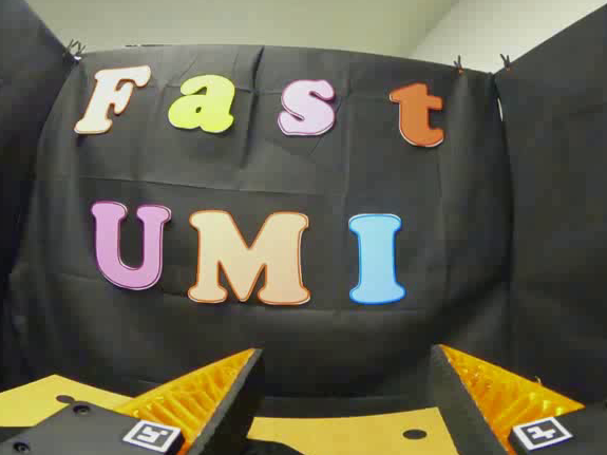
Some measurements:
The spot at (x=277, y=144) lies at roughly 1.104 meters from the camera.
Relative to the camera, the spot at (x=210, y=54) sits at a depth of 1.172 meters.
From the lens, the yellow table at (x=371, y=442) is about 0.629 meters away.
